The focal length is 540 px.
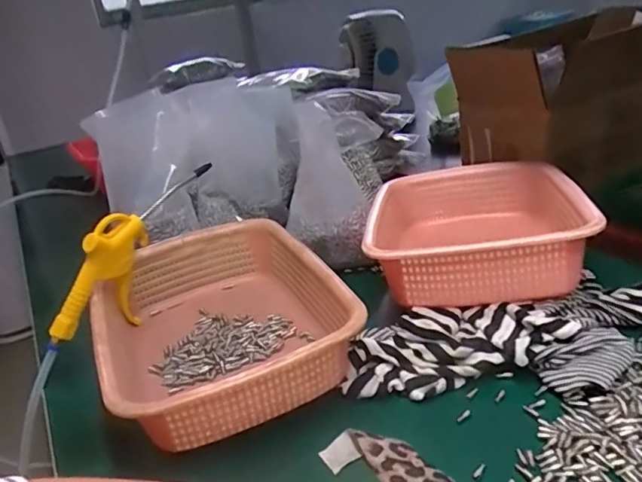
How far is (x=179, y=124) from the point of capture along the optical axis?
0.720m

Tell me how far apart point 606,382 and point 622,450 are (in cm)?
5.8

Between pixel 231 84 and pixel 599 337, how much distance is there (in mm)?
717

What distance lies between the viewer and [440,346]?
1.543 feet

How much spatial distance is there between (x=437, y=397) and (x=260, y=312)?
258 millimetres

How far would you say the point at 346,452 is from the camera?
1.334ft

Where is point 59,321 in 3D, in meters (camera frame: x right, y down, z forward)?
(-0.259, 0.080, 0.532)

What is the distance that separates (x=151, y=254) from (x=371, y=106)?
469 millimetres

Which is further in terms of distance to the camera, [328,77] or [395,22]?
[395,22]

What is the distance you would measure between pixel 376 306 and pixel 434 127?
54.7cm

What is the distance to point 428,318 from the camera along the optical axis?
0.496 m

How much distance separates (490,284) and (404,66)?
2.951 ft

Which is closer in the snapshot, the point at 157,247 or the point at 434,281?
the point at 434,281

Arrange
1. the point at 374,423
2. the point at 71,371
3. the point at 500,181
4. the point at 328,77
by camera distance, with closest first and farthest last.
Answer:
1. the point at 374,423
2. the point at 71,371
3. the point at 500,181
4. the point at 328,77

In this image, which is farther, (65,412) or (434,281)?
(65,412)

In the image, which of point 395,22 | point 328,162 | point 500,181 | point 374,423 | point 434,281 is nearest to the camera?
point 374,423

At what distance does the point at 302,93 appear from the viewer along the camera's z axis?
94.2 centimetres

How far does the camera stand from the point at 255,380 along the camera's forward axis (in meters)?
0.402

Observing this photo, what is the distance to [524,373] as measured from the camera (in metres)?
0.452

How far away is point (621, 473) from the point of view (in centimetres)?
35.5

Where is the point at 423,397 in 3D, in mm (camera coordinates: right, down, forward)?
(86, 130, 446)

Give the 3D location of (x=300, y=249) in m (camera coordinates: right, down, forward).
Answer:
(-0.022, 0.009, 0.561)

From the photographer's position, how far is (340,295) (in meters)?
0.463
